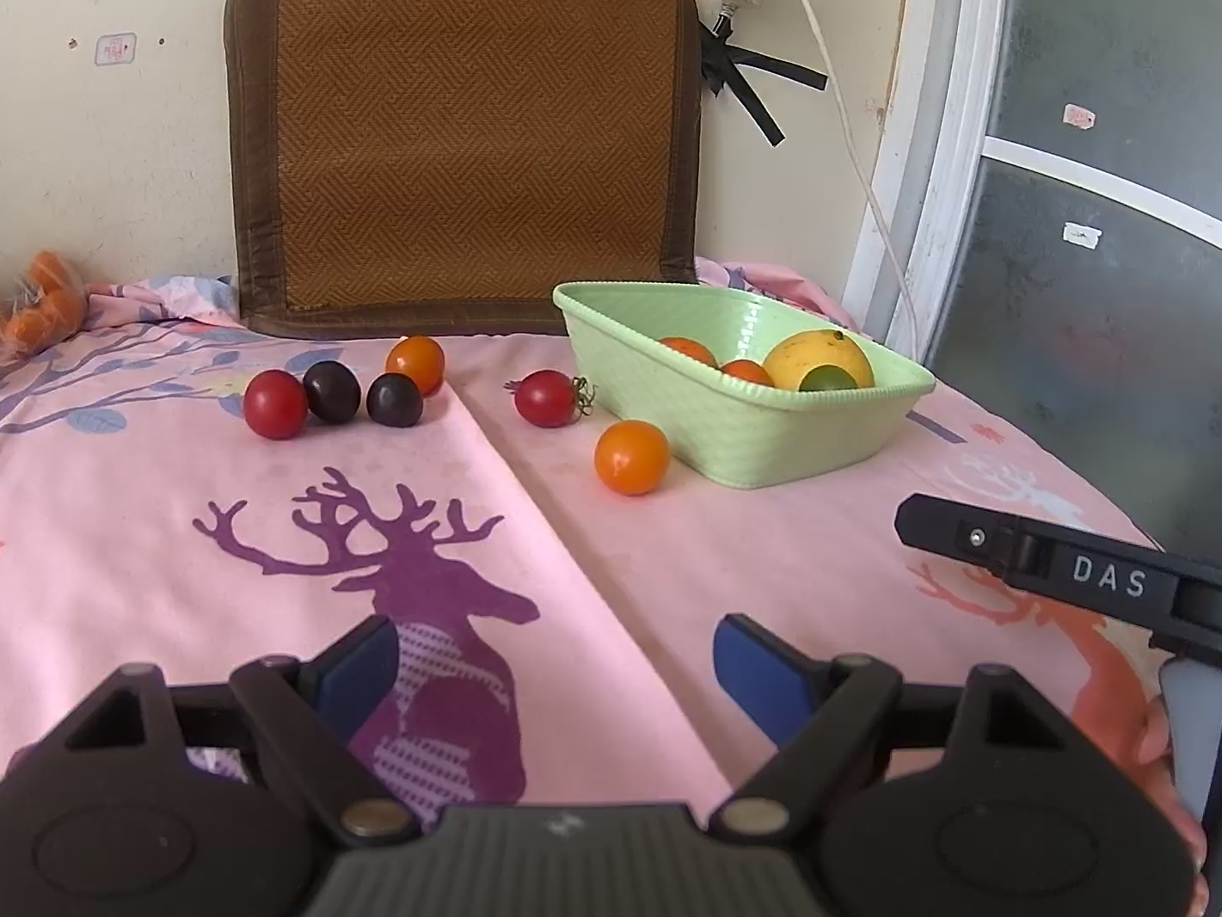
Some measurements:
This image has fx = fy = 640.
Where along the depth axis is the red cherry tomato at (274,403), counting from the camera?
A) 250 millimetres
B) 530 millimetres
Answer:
A
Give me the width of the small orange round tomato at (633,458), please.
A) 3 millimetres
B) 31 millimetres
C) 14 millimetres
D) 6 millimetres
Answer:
B
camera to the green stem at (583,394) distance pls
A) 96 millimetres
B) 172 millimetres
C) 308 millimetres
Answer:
C
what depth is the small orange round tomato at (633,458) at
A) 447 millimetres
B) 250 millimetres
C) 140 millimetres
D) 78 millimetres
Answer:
B
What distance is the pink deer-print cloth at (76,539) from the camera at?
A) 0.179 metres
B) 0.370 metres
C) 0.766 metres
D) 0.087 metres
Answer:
A
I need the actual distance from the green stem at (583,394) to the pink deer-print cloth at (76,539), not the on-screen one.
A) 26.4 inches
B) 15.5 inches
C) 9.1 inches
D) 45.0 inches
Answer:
C
